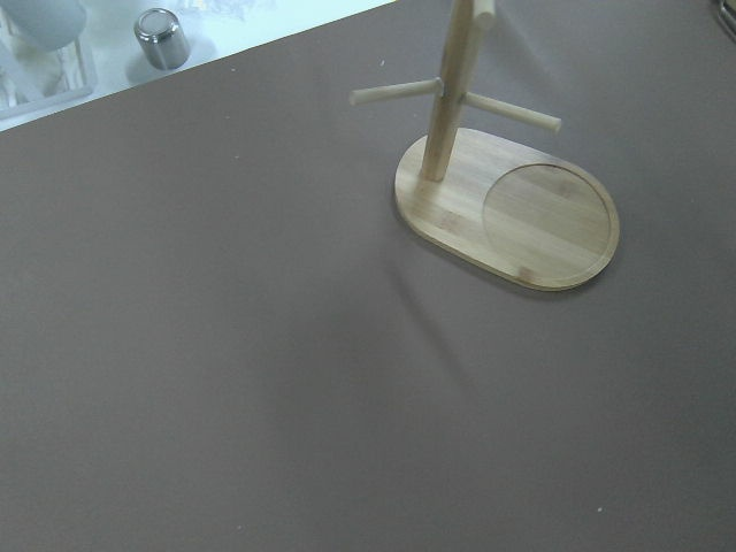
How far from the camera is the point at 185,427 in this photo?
1.442 ft

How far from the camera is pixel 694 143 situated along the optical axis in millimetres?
547

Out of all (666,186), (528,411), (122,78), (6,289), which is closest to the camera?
(528,411)

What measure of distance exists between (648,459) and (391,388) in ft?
0.709

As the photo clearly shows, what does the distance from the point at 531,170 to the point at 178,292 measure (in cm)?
35.5

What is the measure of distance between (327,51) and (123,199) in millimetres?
266

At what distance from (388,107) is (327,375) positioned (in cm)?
28.7

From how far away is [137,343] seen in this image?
465 millimetres

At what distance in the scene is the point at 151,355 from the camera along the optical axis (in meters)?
0.461

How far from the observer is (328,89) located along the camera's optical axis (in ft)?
1.861

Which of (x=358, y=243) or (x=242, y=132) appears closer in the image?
(x=358, y=243)

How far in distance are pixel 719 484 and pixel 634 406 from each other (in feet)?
0.281

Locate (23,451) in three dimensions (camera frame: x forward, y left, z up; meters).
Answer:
(0.430, 0.279, -0.139)

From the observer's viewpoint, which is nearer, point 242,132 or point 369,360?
point 369,360

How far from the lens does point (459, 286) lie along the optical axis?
488 millimetres

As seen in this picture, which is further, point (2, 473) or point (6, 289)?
point (6, 289)

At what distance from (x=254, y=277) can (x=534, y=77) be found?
366 millimetres

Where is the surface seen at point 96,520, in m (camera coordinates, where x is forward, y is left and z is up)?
(0.412, 0.211, -0.187)

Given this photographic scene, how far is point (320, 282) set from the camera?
1.601 feet

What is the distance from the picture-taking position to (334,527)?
0.413 metres

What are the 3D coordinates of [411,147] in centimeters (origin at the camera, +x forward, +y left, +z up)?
(53.2, -4.2, 13.1)

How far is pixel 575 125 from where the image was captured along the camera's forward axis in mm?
554

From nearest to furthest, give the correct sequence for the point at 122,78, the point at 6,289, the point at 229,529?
the point at 229,529
the point at 6,289
the point at 122,78
